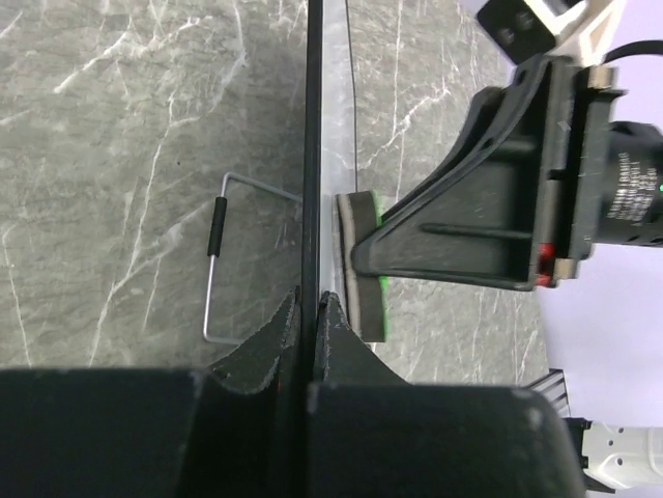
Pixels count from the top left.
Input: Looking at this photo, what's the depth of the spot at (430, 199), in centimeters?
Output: 18.2 cm.
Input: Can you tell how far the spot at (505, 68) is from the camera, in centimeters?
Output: 84.1 cm.
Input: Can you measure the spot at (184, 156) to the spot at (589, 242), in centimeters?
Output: 30.6 cm.
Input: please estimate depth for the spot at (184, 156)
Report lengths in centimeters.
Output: 35.0 cm.
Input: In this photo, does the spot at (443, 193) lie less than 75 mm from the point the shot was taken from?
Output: No.
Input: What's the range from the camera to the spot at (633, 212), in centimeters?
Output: 18.5 cm.
